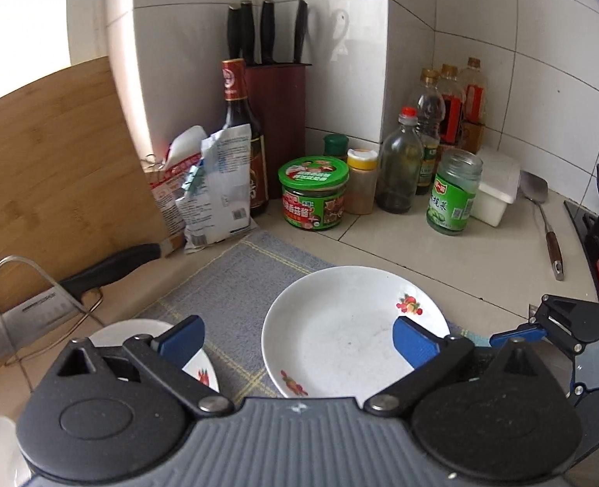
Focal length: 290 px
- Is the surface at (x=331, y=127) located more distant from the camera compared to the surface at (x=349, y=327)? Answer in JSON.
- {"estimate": true}
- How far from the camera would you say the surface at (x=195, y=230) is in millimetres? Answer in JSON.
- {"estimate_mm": 375}
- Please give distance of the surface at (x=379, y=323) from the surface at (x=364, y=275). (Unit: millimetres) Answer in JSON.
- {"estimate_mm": 56}
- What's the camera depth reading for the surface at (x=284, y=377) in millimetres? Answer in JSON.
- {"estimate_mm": 224}
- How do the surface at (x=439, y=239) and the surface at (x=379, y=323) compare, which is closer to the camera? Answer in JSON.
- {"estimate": "surface at (x=379, y=323)"}
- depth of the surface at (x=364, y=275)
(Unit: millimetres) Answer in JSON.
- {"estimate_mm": 312}
